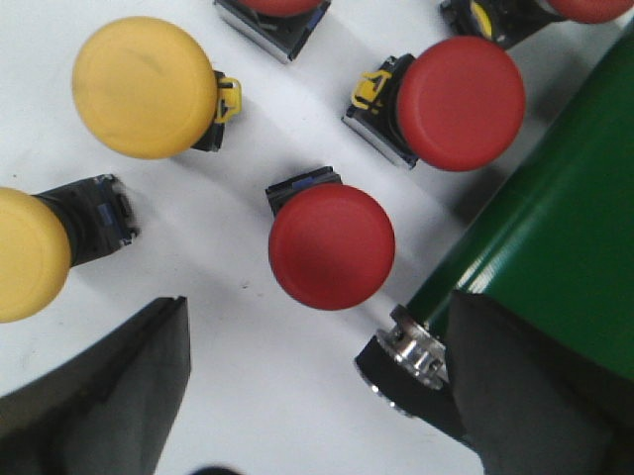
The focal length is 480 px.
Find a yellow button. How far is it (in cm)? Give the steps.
Location: (143, 86)
Opposite edges: (105, 145), (199, 44)
Span in pixels = √((199 − 105)² + (145 − 44)²) = 138 px
Actual span ≈ 3.8 cm
Depth = focal length × actual span ÷ span in pixels = 480 × 3.8 ÷ 138 = 13.2 cm
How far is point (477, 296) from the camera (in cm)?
11.6
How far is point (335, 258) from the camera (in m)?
0.143
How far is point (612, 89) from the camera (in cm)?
15.5
